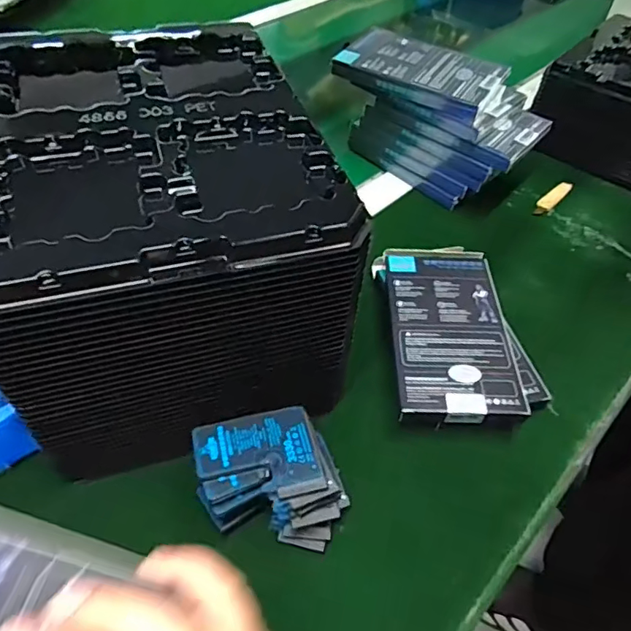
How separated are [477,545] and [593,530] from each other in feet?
1.698

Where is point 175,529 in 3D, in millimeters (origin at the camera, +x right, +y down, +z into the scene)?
(-97, 148, 363)

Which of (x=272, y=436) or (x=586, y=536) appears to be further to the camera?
(x=586, y=536)

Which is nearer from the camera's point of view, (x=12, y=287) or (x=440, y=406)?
(x=12, y=287)

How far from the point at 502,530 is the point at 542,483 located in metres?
0.054

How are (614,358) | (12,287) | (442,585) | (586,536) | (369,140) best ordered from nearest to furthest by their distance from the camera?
(12,287), (442,585), (614,358), (369,140), (586,536)

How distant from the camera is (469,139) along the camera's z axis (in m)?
0.526

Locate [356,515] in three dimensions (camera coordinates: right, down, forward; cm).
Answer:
(2.8, 14.0, 36.5)

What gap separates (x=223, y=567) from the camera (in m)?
0.212

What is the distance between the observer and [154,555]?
0.712ft

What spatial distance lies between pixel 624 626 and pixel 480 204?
0.607 metres

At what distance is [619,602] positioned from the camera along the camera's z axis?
71.1 cm

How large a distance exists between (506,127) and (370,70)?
153mm

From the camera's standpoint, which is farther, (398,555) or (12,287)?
(398,555)

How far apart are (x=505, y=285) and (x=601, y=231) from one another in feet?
0.454

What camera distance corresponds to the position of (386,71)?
1.774 ft

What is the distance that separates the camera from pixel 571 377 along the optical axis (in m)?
0.453

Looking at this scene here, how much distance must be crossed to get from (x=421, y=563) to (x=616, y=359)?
255 mm

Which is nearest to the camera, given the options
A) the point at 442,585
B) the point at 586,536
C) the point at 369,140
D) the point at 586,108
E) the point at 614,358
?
the point at 442,585

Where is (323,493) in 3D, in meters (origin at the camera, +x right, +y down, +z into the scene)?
(0.005, 0.110, 0.324)

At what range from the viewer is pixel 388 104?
56.8 cm

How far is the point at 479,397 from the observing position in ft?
1.277

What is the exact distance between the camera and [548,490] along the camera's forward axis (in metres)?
0.381
